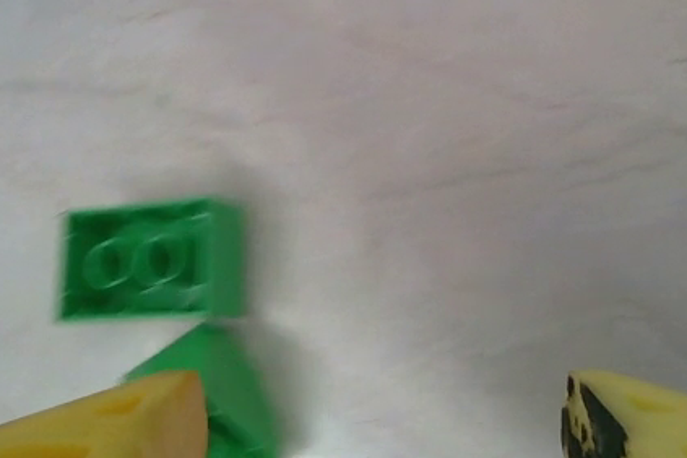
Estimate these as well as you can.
how far ahead along the gripper direction is the shorter green brick at (146,259)
A rough figure will do. Don't use digits.
Three inches
